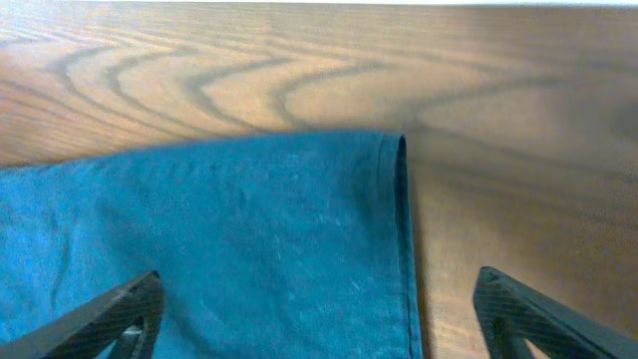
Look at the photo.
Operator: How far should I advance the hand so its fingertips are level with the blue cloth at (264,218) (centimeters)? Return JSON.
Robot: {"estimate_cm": 13.9}
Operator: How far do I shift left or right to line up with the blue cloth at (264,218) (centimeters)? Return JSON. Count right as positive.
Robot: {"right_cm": -4.0}
